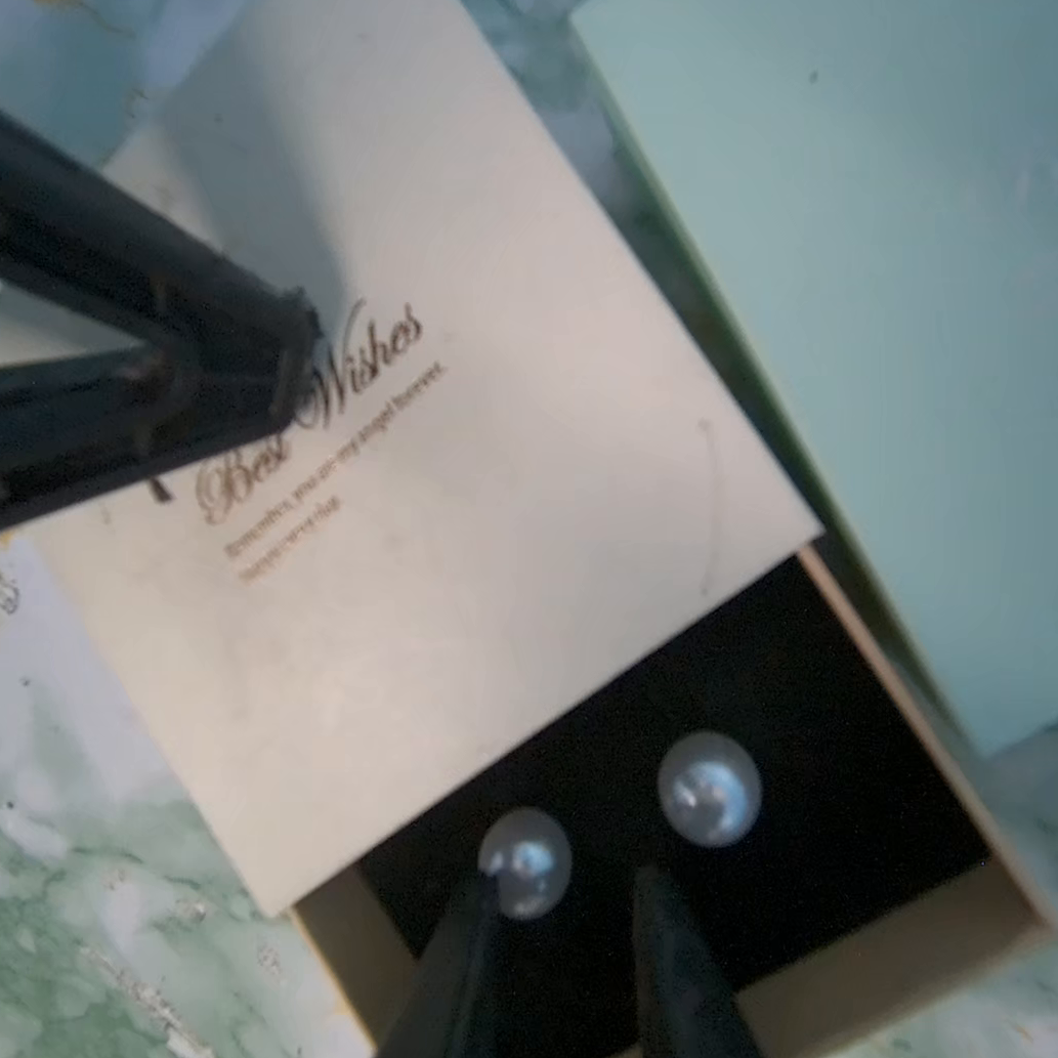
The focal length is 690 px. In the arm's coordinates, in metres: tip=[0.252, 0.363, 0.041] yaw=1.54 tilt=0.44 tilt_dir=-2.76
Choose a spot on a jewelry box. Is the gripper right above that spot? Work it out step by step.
Jewelry box: pixel (463, 430)
Where the gripper would land: (551, 911)
Gap right in the image ≈ -0.011 m
Gap up in the image ≈ 0.061 m
Image right, in the arm's axes = (cos(yaw), sin(yaw)) = (cos(1.54), sin(1.54)) = (0.031, 1.000)
Image up, in the arm's axes = (-sin(yaw), cos(yaw)) = (-1.000, 0.031)
Move = gap right · image right + gap up · image up = -0.011 · (0.031, 1.000) + 0.061 · (-1.000, 0.031) = (-0.061, -0.009) m
New position = tip + move = (0.252, 0.363) + (-0.061, -0.009) = (0.191, 0.354) m
Length of the move = √((-0.061)² + (-0.009)²) = 0.062 m
Lined up (within 0.02 m)? 0.062 ≥ 0.02, so no
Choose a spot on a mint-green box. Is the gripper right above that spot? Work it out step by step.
Mint-green box: pixel (1015, 292)
Where the gripper would land: (551, 911)
Gap right in the image ≈ 0.051 m
Gap up in the image ≈ 0.075 m
Image right, in the arm's axes = (cos(yaw), sin(yaw)) = (cos(1.54), sin(1.54)) = (0.031, 1.000)
Image up, in the arm's axes = (-sin(yaw), cos(yaw)) = (-1.000, 0.031)
Move = gap right · image right + gap up · image up = 0.051 · (0.031, 1.000) + 0.075 · (-1.000, 0.031) = (-0.073, 0.053) m
New position = tip + move = (0.252, 0.363) + (-0.073, 0.053) = (0.179, 0.416) m
Length of the move = √((-0.073)² + 0.053²) = 0.090 m
Lined up (within 0.02 m)? 0.090 ≥ 0.02, so no
